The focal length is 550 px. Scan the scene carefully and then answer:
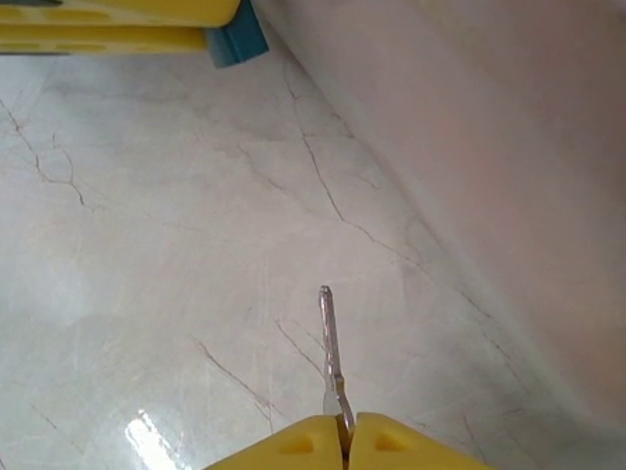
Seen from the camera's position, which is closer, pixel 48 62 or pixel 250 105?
pixel 250 105

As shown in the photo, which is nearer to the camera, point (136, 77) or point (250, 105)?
point (250, 105)

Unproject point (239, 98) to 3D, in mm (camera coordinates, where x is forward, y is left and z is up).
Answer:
(175, 23, 43)

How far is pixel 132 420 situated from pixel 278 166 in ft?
0.258

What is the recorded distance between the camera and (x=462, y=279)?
129mm

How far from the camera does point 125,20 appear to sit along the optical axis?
0.094m

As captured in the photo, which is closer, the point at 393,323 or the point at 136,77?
the point at 393,323

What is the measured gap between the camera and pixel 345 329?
5.27 inches

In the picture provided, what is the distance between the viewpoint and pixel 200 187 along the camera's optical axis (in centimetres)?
16.6

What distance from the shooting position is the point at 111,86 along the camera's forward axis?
0.650 feet

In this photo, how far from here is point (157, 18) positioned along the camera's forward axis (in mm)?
95

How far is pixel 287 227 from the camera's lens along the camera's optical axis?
0.151m

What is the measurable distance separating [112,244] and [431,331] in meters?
0.100

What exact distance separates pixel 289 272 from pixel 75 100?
0.114 m

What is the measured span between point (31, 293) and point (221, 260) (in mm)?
65

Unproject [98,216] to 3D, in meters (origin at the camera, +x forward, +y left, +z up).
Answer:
(0.175, 0.067, 0.006)

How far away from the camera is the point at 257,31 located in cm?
11.2

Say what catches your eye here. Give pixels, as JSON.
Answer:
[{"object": "key", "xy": [331, 348]}]
